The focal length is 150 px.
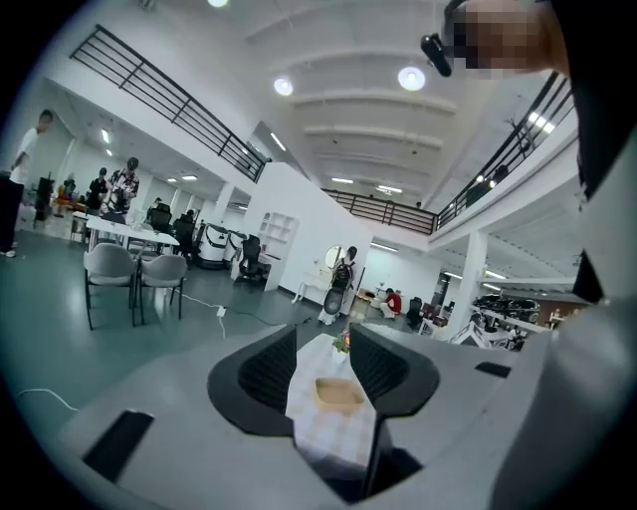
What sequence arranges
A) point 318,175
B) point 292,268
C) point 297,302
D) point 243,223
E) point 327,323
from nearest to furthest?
point 327,323 → point 297,302 → point 292,268 → point 243,223 → point 318,175

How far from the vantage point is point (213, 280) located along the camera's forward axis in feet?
8.710

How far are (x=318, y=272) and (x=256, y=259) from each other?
1.406 meters

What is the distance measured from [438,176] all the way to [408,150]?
1502 mm

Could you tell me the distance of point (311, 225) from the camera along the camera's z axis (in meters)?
3.707

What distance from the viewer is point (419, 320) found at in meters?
4.322

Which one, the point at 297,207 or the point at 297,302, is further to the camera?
the point at 297,207

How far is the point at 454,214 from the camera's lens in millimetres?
3272

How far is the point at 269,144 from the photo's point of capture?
5.666 m

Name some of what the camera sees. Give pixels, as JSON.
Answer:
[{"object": "container", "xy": [338, 393]}]

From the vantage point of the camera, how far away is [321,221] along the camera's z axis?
3.654m

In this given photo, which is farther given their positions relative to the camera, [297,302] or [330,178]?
[330,178]

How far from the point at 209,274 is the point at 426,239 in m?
6.057

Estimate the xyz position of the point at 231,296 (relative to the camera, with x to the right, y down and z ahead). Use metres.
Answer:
(-1.570, 0.764, 2.362)

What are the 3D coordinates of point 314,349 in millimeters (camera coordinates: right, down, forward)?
(-33, 475, 667)

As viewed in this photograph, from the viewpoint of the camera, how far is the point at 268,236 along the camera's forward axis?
3869mm

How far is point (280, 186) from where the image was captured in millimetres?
4115

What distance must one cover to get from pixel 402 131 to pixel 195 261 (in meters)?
7.415
